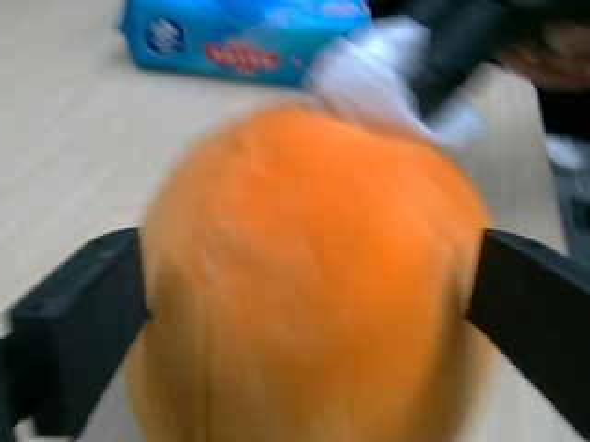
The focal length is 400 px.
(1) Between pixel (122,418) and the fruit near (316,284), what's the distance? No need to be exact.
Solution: 11 cm
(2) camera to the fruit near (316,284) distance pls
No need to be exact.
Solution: 9 cm
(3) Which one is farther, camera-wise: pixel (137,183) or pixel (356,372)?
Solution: pixel (137,183)
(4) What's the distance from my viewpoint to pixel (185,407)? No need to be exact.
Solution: 9 cm
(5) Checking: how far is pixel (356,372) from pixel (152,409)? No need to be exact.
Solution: 5 cm
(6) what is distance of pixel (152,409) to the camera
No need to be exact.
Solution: 10 cm
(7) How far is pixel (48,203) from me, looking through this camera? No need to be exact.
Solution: 22 cm
